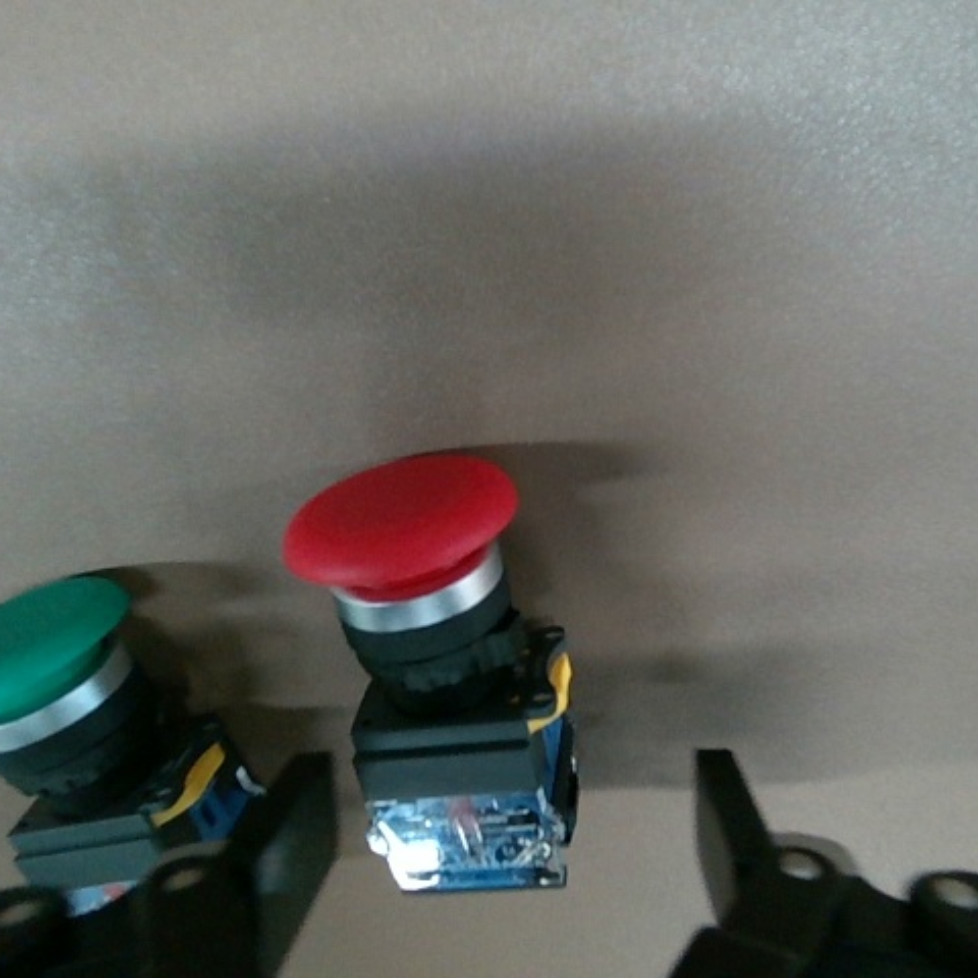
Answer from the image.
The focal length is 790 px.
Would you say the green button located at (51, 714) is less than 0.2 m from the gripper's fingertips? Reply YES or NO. YES
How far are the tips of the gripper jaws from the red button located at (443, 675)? Distance is 4.0 cm.
